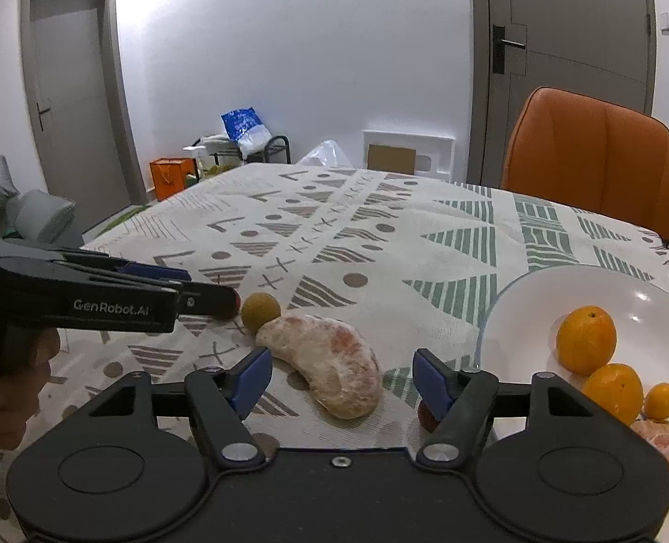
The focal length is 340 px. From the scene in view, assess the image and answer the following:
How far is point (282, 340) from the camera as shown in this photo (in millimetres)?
207

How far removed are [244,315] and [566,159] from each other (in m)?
0.643

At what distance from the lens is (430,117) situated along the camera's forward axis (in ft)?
4.895

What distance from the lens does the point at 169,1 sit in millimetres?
1629

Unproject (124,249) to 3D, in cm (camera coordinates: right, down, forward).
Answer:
(-24.1, -2.5, 34.1)

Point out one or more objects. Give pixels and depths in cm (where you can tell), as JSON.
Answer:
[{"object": "white bowl", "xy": [654, 308]}, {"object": "peeled pomelo wedge", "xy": [327, 362], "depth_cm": 18.9}]

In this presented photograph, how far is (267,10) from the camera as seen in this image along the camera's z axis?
1.485 m

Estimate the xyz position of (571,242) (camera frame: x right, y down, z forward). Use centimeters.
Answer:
(24.6, -3.0, 29.5)

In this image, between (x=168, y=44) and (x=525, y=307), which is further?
(x=168, y=44)

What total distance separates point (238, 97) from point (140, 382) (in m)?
2.184

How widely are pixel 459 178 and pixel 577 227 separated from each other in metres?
1.352

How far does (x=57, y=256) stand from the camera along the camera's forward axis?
0.148 m

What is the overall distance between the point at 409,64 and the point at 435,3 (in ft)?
1.144

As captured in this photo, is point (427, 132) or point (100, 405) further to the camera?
point (427, 132)

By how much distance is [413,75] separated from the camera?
1.415 metres

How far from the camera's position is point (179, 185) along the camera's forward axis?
2.289 m

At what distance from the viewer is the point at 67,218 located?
1.196 metres
